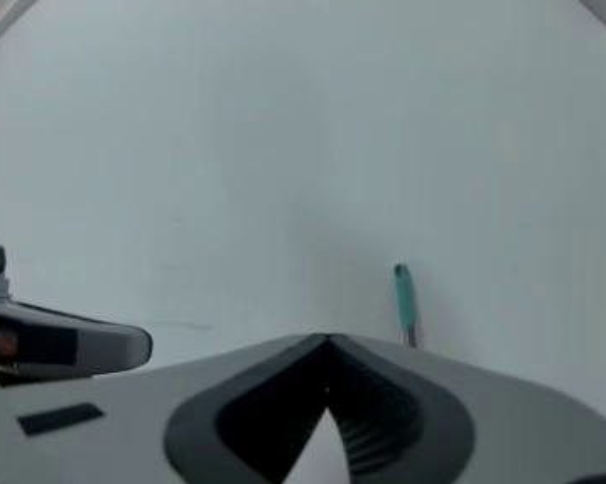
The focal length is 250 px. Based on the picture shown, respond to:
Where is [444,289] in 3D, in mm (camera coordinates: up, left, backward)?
(-83, -229, -380)

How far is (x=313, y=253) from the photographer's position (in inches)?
16.27

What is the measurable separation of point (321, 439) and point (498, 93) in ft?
2.39

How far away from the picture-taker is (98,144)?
47.3 centimetres

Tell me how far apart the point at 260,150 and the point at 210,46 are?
0.25m

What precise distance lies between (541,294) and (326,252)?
0.40 metres

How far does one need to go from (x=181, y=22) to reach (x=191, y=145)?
0.948ft

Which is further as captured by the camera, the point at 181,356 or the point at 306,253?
the point at 181,356

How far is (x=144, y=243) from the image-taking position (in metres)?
0.48

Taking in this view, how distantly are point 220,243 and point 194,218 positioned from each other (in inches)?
2.63

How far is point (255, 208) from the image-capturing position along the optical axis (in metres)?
0.42

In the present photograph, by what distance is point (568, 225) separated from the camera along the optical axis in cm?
31.7

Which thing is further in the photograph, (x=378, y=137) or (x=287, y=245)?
(x=287, y=245)

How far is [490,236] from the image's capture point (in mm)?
353

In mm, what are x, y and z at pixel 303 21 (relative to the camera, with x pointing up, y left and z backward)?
(395, 9, -357)

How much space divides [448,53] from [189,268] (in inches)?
23.79

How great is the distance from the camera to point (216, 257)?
0.45 meters

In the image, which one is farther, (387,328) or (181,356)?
(181,356)

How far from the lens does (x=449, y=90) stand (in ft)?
1.08

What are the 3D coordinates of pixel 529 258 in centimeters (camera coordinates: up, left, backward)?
(-4.2, -38.3, -34.2)

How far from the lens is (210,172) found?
42.8 centimetres
